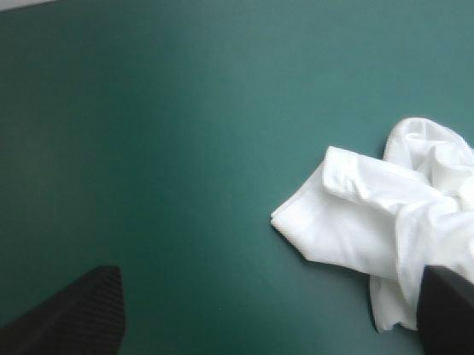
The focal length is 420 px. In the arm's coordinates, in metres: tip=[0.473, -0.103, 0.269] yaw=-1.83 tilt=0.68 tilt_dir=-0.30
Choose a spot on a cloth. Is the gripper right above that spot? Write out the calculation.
Cloth: at (441, 189)
Where the gripper would land: (265, 312)
Error right in the image: about 0.137 m
Error up in the image: about 0.087 m
Image right, in the arm's axes = (cos(yaw), sin(yaw)) = (cos(-1.83), sin(-1.83)) = (-0.256, -0.967)
Image up, in the arm's axes = (-sin(yaw), cos(yaw)) = (0.967, -0.256)
Move = error right * image right + error up * image up = 0.137 * (-0.256, -0.967) + 0.087 * (0.967, -0.256) = (0.049, -0.155) m
Goal = tip + move = (0.473, -0.103) + (0.049, -0.155) = (0.522, -0.258) m
Length of the move = sqrt(0.049^2 + (-0.155)^2) = 0.163 m
Lined up (within 0.02 m)? 0.163 >= 0.02, so no
